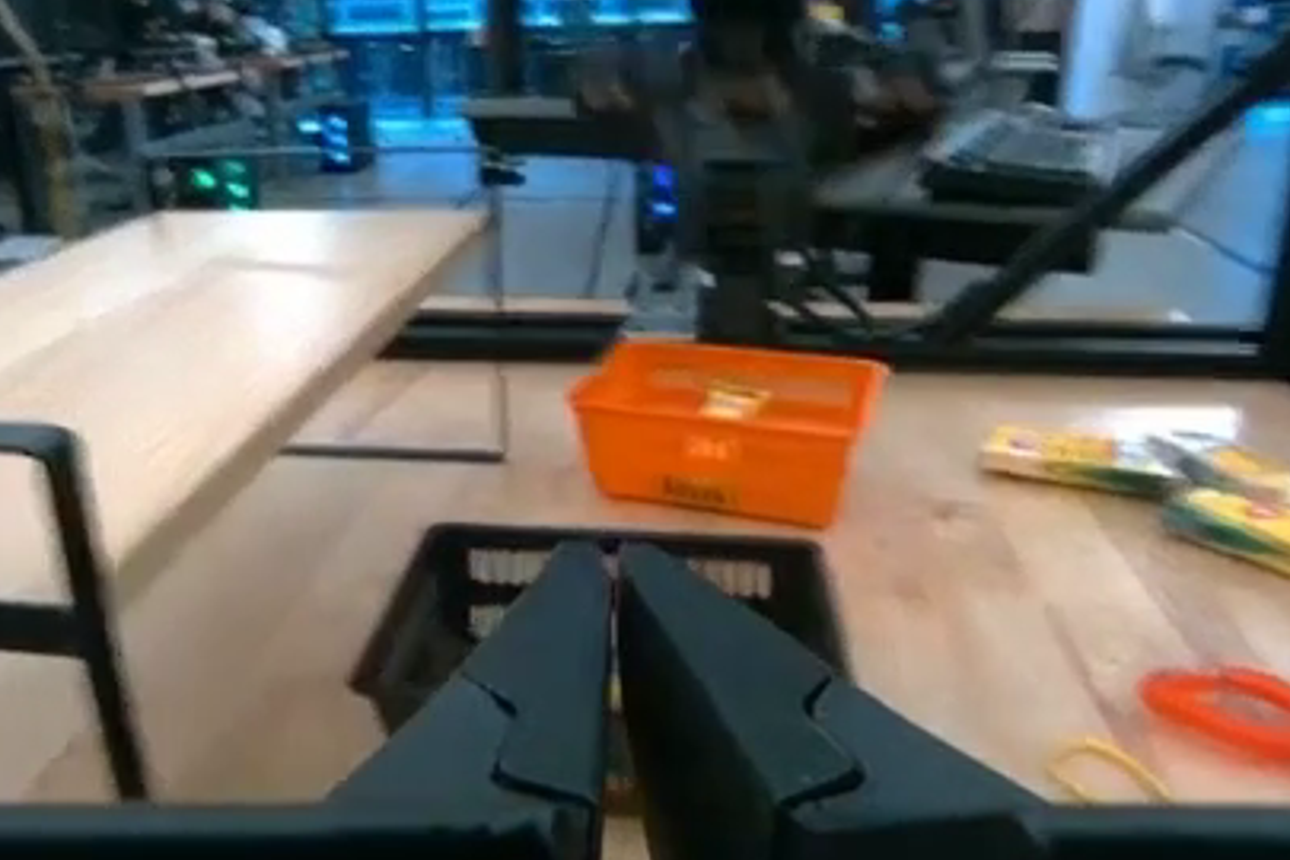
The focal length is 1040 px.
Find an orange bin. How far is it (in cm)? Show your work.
Pixel: (724, 425)
Edges: (573, 405), (850, 445)
Size in pixels = √((850 − 573)² + (445 − 405)²) = 280 px
Physical size ≈ 14.2 cm
Distance = focal length × physical size / size in pixels = 1040 × 14.2 / 280 = 52.7 cm
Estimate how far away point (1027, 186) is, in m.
0.914
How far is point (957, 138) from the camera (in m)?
1.045
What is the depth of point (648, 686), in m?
0.090
